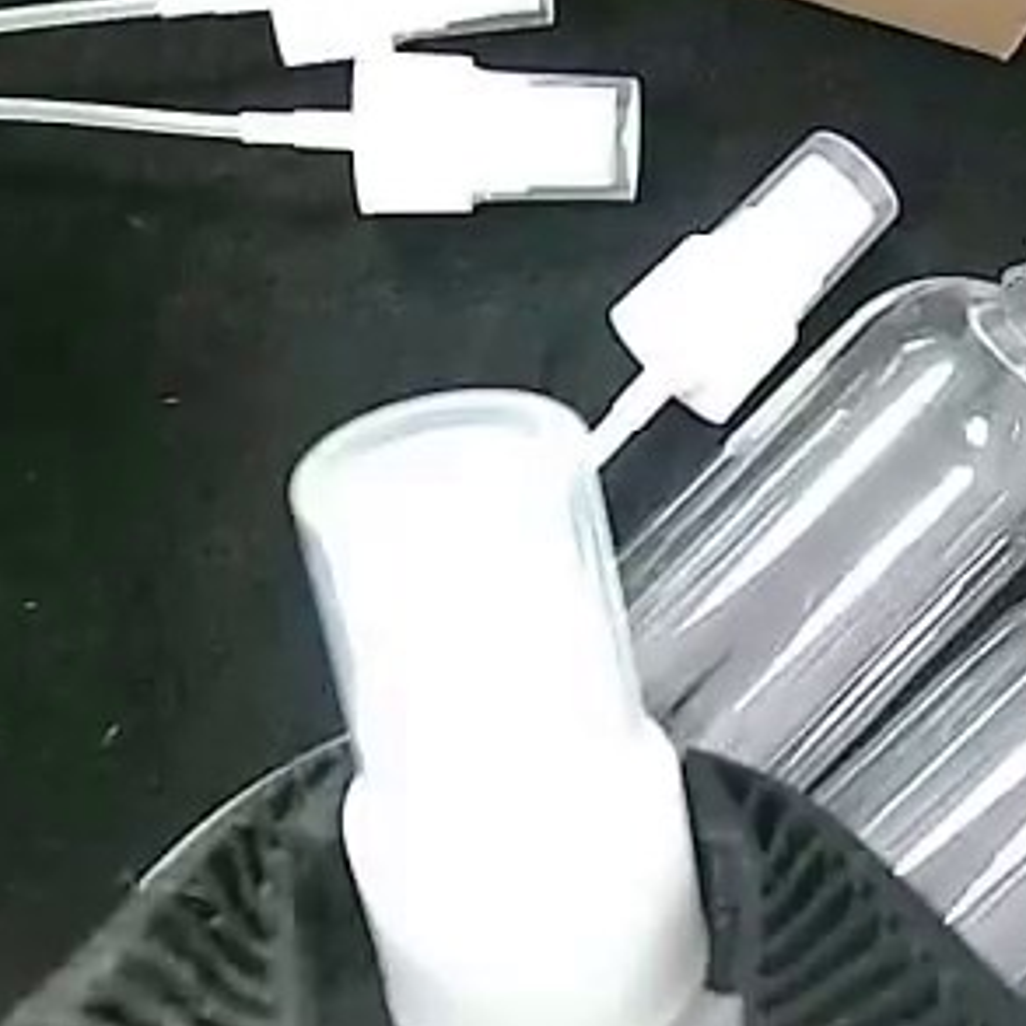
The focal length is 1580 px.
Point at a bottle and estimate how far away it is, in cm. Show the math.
Position in the image: (922, 456)
Endpoints: (790, 382), (1000, 583)
Size in the image = √((1000 − 790)² + (583 − 382)²) = 291 px
Physical size ≈ 4.1 cm
Distance from the camera = focal length × physical size / size in the image = 1580 × 4.1 / 291 = 22.3 cm
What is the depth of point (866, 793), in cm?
22.1
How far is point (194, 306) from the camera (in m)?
0.24
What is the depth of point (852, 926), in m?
0.11
